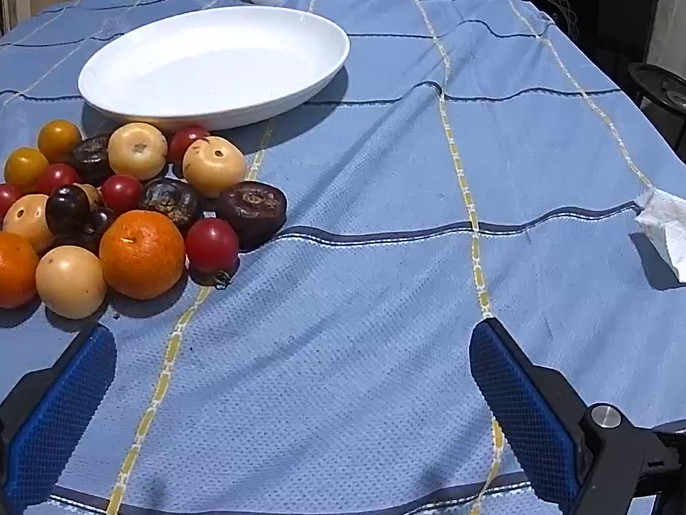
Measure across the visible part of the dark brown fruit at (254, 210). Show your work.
Physical size ~ 4.0 cm
Edge pixels: (235, 184), (273, 236)
Apparent size = sqrt((273 - 235)**2 + (236 - 184)**2) = 64 px
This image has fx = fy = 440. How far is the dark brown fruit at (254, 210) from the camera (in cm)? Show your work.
Distance from the camera = focal length * physical size / apparent size = 440 * 4.0 / 64 = 27.5 cm
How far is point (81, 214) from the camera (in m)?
0.240
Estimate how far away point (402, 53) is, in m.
0.447
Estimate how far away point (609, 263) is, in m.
0.214
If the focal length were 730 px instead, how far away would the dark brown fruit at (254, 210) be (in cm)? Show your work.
Distance from the camera = focal length * physical size / apparent size = 730 * 4.0 / 64 = 45.6 cm
